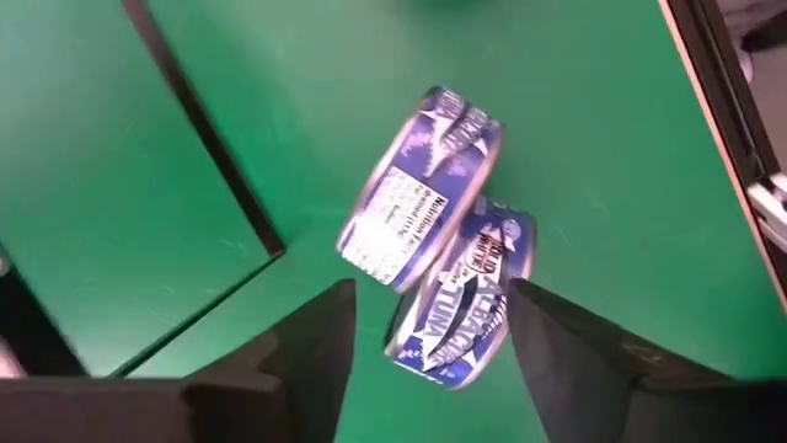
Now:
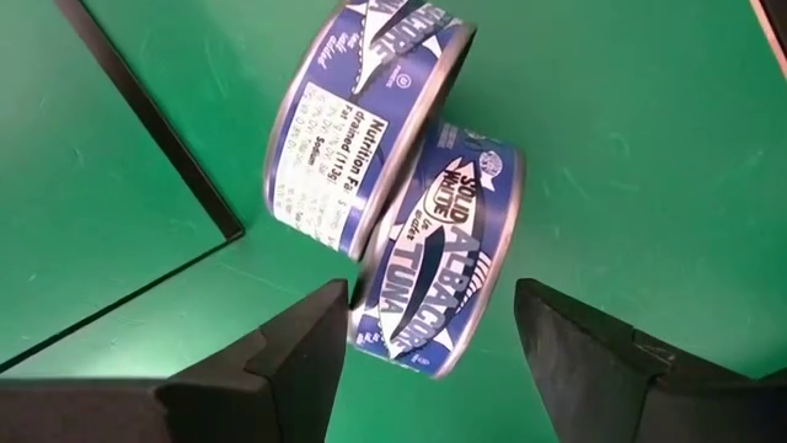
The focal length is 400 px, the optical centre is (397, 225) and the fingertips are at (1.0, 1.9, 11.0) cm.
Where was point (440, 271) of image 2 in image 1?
[473, 308]
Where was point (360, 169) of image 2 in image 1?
[423, 230]
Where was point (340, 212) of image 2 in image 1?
[401, 258]
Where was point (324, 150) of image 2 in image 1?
[398, 214]
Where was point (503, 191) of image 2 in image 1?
[521, 251]
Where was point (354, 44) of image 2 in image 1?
[427, 141]
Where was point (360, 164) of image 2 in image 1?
[424, 226]
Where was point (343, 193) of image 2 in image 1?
[407, 245]
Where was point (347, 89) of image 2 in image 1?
[420, 173]
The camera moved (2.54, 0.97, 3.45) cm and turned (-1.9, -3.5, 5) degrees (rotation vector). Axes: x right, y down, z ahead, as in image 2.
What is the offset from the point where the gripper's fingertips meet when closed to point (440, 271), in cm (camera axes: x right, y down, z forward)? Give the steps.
Match in image 1: (473, 308)
Lens distortion: small
With the camera's turn undone = (473, 308) rotated by (1.9, 3.5, -5) degrees = (505, 287)
Shift in x = 505 − 440 = 65 px
Pixels from centre = 505 − 397 = 108 px
Depth = (focal length × move right − pixels from centre × move ahead) / shift = (400 × 2.54 − 108 × 3.45) / 65 = (1016 − 372.6) / 65 = 643.4 / 65 = 9.9 cm
Right of the camera = (x − centre x) × depth / focal length = (440 − 397) × 9.9 / 400 = 1.1 cm
Down from the camera = (y − centre y) × depth / focal length = (271 − 225) × 9.9 / 400 = 1.1 cm
From the fingertips = (right, down, depth) − fingertips = (1.1, 1.1, 9.9) − (1.0, 1.9, 11.0) = (0.1, -0.8, -1.1) cm
Is that point where the fingertips would close? maybe
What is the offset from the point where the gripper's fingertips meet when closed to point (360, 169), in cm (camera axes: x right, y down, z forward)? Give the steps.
Match in image 1: (423, 230)
Lens distortion: small
With the camera's turn undone = (423, 230) rotated by (1.9, 3.5, -5) degrees = (447, 213)
Shift in x = 447 − 360 = 87 px
Pixels from centre = 447 − 397 = 50 px
Depth = (focal length × move right − pixels from centre × move ahead) / shift = (400 × 2.54 − 50 × 3.45) / 87 = (1016 − 172.5) / 87 = 843.5 / 87 = 9.7 cm
Right of the camera = (x − centre x) × depth / focal length = (360 − 397) × 9.7 / 400 = -0.9 cm
Down from the camera = (y − centre y) × depth / focal length = (169 − 225) × 9.7 / 400 = -1.4 cm
From the fingertips = (right, down, depth) − fingertips = (-0.9, -1.4, 9.7) − (1.0, 1.9, 11.0) = (-1.9, -3.3, -1.3) cm
Is that point where the fingertips would close? no
